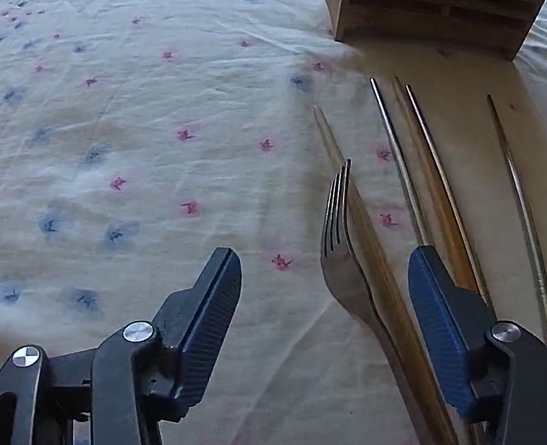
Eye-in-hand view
Seen from the camera, the surface at [313, 84] lies further off than the surface at [44, 328] by about 7.2 centimeters.
Looking through the camera, the surface at [33, 388] is about 6.7 centimeters away.
In terms of distance to the camera, between the surface at [184, 340] and the surface at [319, 94] the larger belongs to the surface at [319, 94].
Seen from the camera, the surface at [334, 175] lies at a depth of 17.7 centimeters.
The distance of the surface at [488, 208] from the surface at [184, 340] is about 15.3 centimeters.
